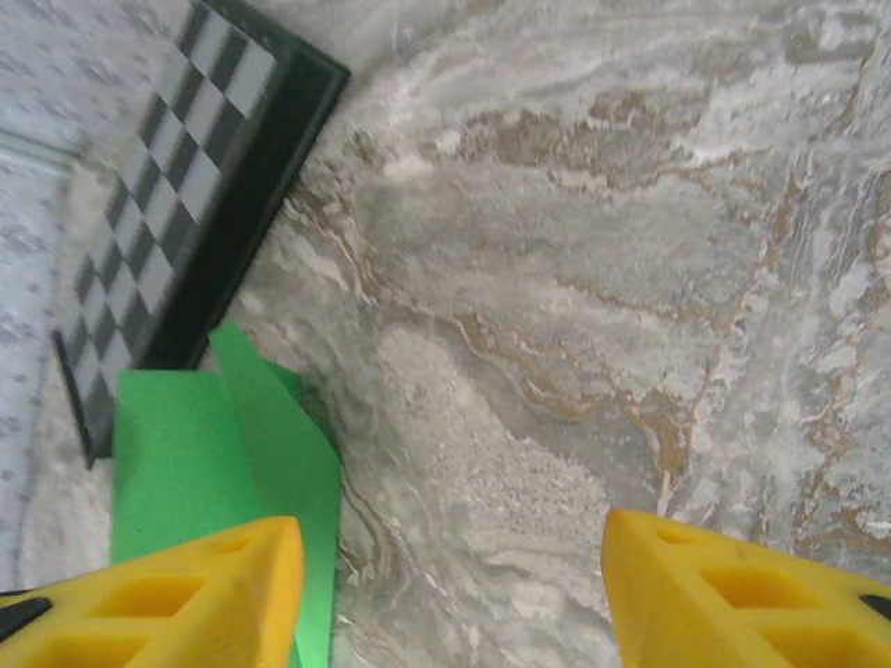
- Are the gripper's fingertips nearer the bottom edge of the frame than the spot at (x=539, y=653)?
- No.
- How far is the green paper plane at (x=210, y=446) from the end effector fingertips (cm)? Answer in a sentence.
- Measured at the fingertips, my distance to the green paper plane at (x=210, y=446) is 23.7 centimeters.
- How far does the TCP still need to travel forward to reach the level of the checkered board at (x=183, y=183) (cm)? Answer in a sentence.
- In the pointing direction, the distance still to close between the jaws and the checkered board at (x=183, y=183) is 32.9 centimeters.
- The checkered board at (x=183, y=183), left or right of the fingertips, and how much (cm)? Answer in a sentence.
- The TCP must translate sideways to align with the checkered board at (x=183, y=183), by 19.0 centimeters to the left.
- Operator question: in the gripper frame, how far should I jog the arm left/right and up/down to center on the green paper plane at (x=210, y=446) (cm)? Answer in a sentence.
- In gripper coordinates, pointing the fingers straight at the green paper plane at (x=210, y=446) calls for a shift of 12.7 centimeters to the left and 10.6 centimeters down.
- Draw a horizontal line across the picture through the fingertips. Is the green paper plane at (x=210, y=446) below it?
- No.
